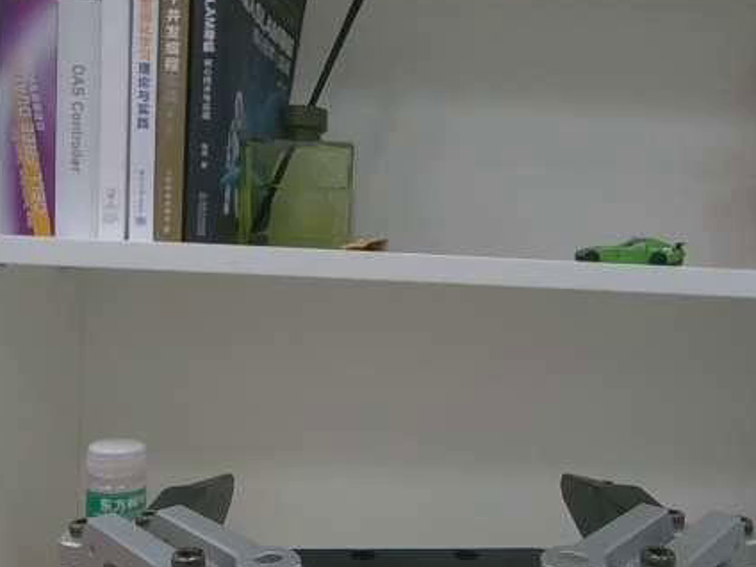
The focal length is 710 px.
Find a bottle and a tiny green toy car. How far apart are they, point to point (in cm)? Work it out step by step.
Bottle: pixel (295, 202), depth ≈ 55.9 cm
Tiny green toy car: pixel (639, 250), depth ≈ 53.5 cm
Gap across the image ≈ 26.8 cm
Depth gap = 55.9 − 53.5 = 2.4 cm
Total distance = √(gap across the image² + depth gap²) = √(26.8² + 2.4²) = 26.9 cm
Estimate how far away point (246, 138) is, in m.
0.560
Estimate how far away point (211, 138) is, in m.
0.492
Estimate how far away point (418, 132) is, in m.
0.681
